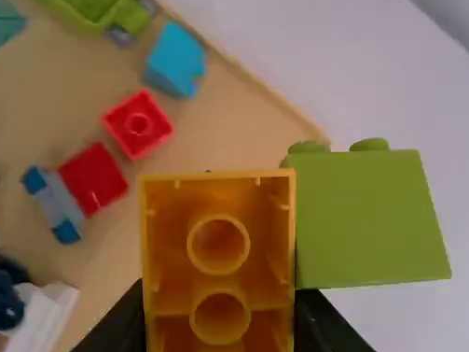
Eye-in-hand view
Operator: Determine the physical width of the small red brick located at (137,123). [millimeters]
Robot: 32 mm
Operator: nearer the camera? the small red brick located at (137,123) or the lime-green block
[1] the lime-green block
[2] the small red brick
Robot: 1
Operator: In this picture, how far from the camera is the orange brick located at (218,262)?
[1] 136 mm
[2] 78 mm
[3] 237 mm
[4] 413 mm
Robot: 2
